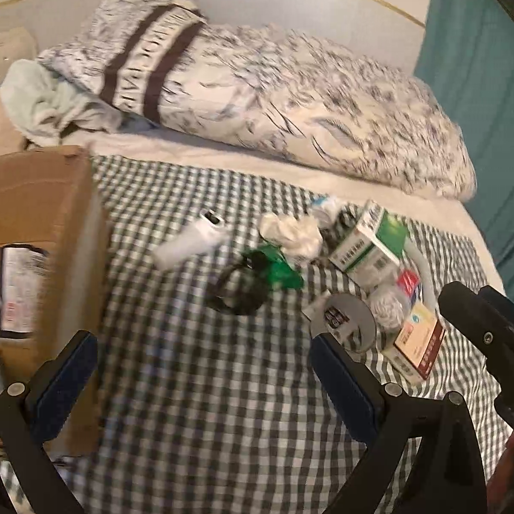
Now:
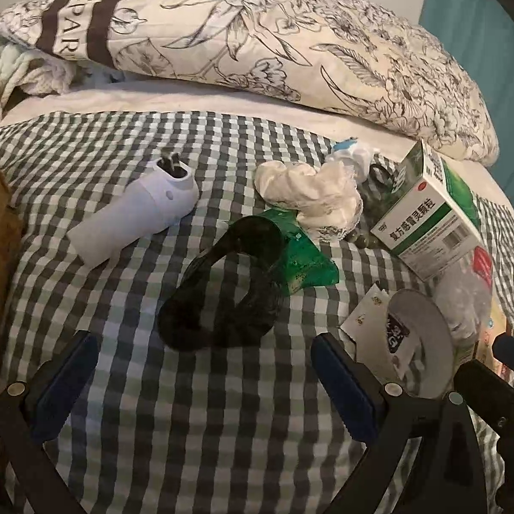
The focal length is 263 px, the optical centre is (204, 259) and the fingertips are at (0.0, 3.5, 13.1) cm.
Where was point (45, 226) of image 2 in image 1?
[127, 244]
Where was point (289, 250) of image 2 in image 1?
[273, 268]
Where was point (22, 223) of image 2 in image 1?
[108, 240]
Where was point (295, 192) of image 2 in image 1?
[280, 235]
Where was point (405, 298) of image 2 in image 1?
[344, 298]
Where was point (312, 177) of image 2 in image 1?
[291, 226]
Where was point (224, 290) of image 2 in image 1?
[238, 287]
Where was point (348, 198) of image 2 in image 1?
[313, 239]
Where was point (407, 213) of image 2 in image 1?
[348, 248]
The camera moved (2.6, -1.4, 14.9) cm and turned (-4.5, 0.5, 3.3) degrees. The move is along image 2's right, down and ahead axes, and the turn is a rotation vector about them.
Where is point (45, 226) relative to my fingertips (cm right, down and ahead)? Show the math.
In image 1: (127, 244)
Lens distortion: too large to triangulate
Estimated depth ≈ 19.5 cm
Right of the camera ≈ -13.6 cm
Down from the camera ≈ -2.8 cm
Offset = (right, down, depth) - fingertips = (-13.6, -2.8, 19.5) - (0.0, 3.5, 13.1) = (-13.6, -6.3, 6.4) cm
Between the fingers? no
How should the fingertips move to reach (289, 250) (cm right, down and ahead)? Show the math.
In image 1: (273, 268)
Lens distortion: small
Corrected for the turn = (273, 268) rotated by (4.5, -0.5, -3.3) degrees = (270, 243)
Parallax in x = 270 - 289 = -19 px
Pixels from centre = 270 - 204 = 66 px
Depth = (focal length × move right - pixels from centre × move ahead) / parallax = (263 × 2.6 - 66 × 14.9) / (-19) = (683.8 - 983.4) / (-19) = -299.6 / (-19) = 15.8 cm
Right of the camera = (x - centre x) × depth / focal length = (289 - 204) × 15.8 / 263 = 5.1 cm
Down from the camera = (y - centre y) × depth / focal length = (250 - 259) × 15.8 / 263 = -0.5 cm
Offset = (right, down, depth) - fingertips = (5.1, -0.5, 15.8) - (0.0, 3.5, 13.1) = (5.1, -4.0, 2.7) cm
Between the fingers? no
